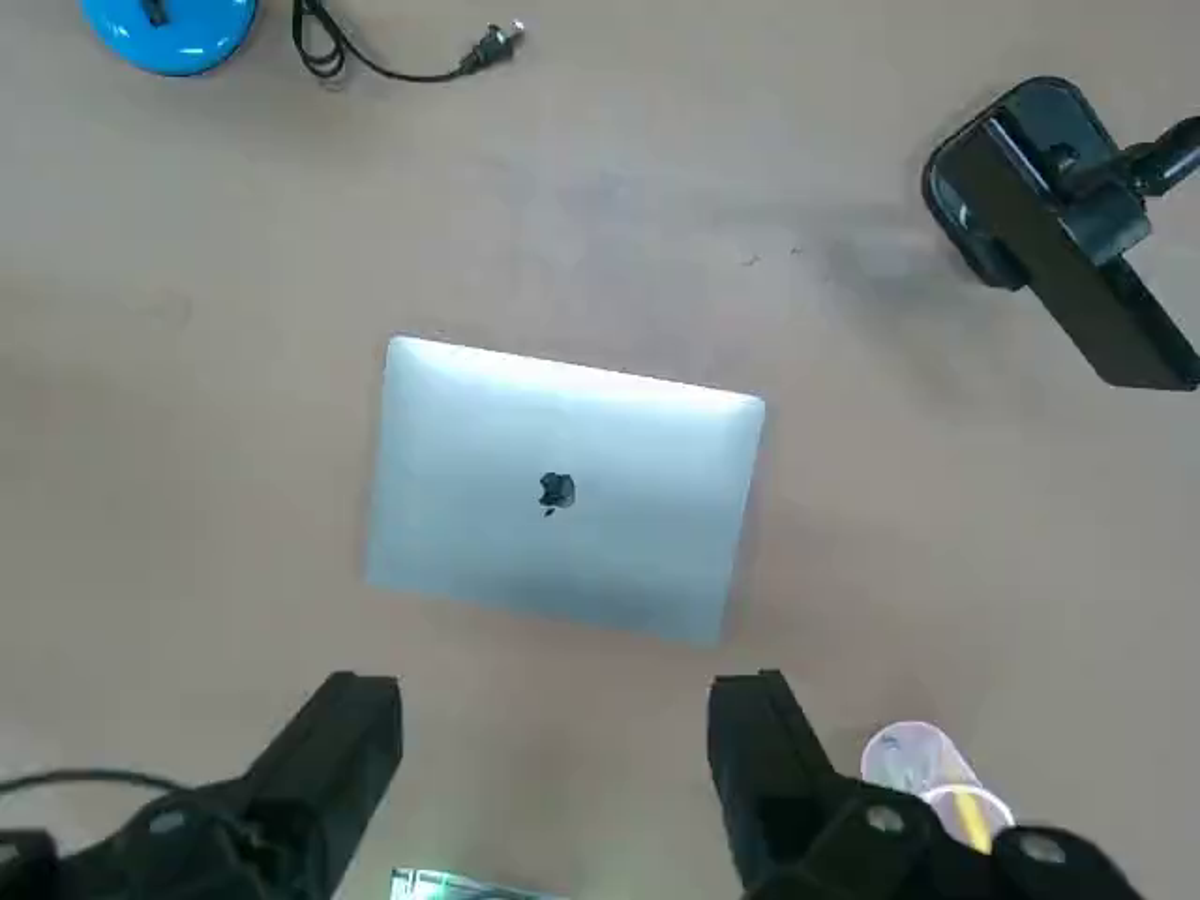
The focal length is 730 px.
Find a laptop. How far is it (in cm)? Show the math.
Pixel: (544, 488)
Opposite edges: (377, 458), (741, 523)
Size in pixels = √((741 - 377)² + (523 - 458)²) = 370 px
Real size ≈ 30.3 cm
Distance = focal length × real size / size in pixels = 730 × 30.3 / 370 = 59.8 cm
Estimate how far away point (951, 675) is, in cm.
61.2
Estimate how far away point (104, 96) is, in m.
0.567
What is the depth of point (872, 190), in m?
0.550
